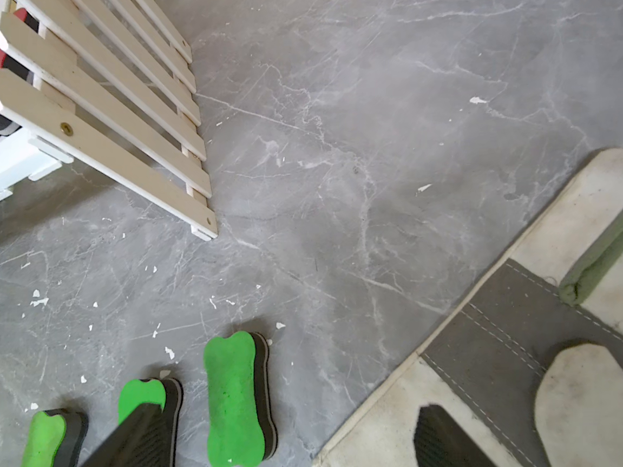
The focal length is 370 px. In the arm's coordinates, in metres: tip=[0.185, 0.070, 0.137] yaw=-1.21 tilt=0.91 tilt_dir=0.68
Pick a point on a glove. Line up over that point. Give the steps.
Glove: at (595, 423)
Going straight down, the gripper lands at: (371, 398)
Error right in the image ≈ 0.103 m
Error up in the image ≈ -0.007 m
Image right, in the arm's axes = (cos(yaw), sin(yaw)) = (cos(-1.21), sin(-1.21)) = (0.353, -0.936)
Image up, in the arm's axes = (-sin(yaw), cos(yaw)) = (0.936, 0.353)
Move = error right × image right + error up × image up = 0.103 × (0.353, -0.936) + (-0.007) × (0.936, 0.353) = (0.030, -0.099) m
Goal = tip + move = (0.185, 0.070) + (0.030, -0.099) = (0.215, -0.029) m
Distance to move = √(0.030² + (-0.099)²) = 0.103 m
Lined up already (within 0.02 m)? 0.103 ≥ 0.02, so no
